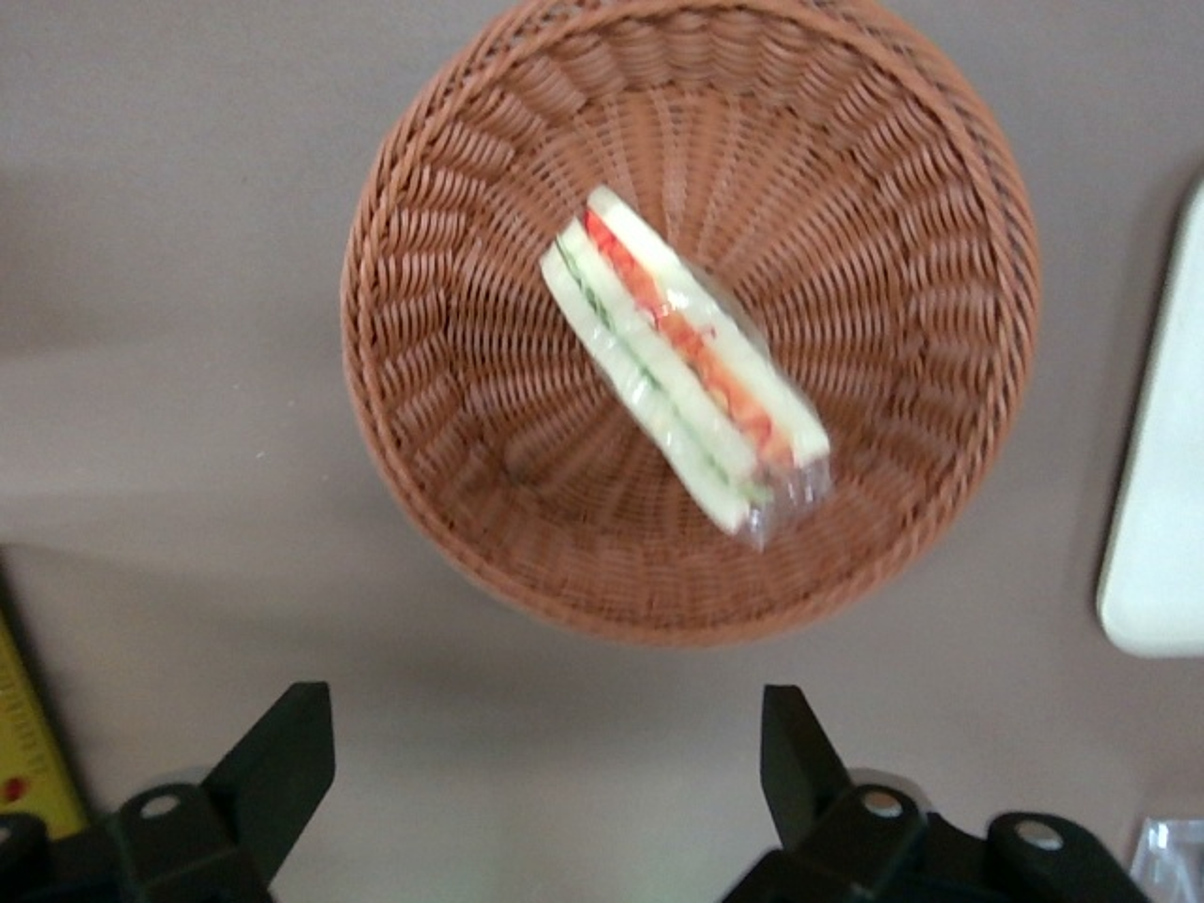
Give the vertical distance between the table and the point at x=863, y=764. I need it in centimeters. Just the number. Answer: 0.0
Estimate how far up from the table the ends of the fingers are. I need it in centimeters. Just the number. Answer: 22.8
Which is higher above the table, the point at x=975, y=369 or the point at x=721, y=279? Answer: point at x=975, y=369
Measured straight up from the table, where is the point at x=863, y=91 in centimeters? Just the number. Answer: 4.2
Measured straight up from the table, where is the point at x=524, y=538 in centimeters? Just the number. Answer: 3.2
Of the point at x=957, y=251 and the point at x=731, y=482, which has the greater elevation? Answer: point at x=731, y=482
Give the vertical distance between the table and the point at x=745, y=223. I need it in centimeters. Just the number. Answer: 1.5
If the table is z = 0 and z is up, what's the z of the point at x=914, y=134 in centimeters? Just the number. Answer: 4.5
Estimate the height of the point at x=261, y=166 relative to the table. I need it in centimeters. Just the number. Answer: 0.0
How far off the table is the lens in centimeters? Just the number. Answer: 35.9
